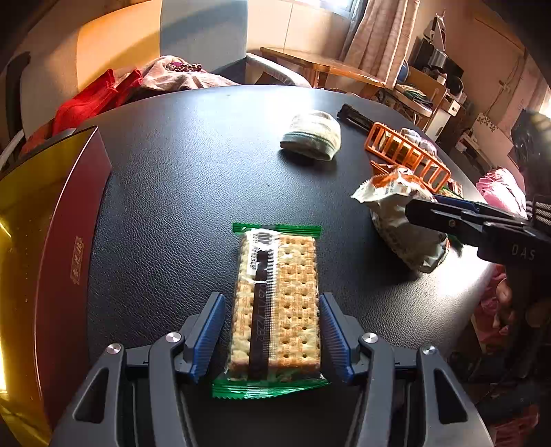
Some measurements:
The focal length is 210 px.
> Could you check which is nearer to the camera, the green-edged cracker pack at column 276, row 299 or the spot at column 328, row 156?
A: the spot at column 328, row 156
B: the green-edged cracker pack at column 276, row 299
B
> Could you check which is nearer to the camera, the black table at column 186, row 179 or the spot at column 259, row 89?
A: the spot at column 259, row 89
B: the black table at column 186, row 179
B
> Could you check which is nearer to the camera, the spot at column 357, row 222 or the spot at column 122, row 291?
A: the spot at column 357, row 222
B: the spot at column 122, row 291
B
> Could you check which is nearer to the camera, the spot at column 97, row 210 or the spot at column 315, row 391?
A: the spot at column 315, row 391
B: the spot at column 97, row 210
A
